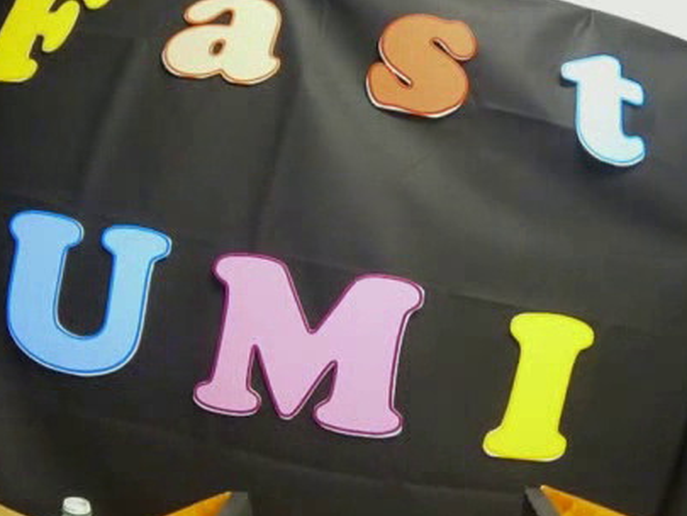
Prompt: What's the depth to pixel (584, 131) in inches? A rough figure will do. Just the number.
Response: 39

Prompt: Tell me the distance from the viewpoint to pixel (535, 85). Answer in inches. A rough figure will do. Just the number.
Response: 40

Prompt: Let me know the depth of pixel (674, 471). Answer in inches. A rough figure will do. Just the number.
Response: 35

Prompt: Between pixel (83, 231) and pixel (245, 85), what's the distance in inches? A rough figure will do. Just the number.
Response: 18

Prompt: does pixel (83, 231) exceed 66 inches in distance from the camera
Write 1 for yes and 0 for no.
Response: 0

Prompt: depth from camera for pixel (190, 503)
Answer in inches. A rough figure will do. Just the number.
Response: 36

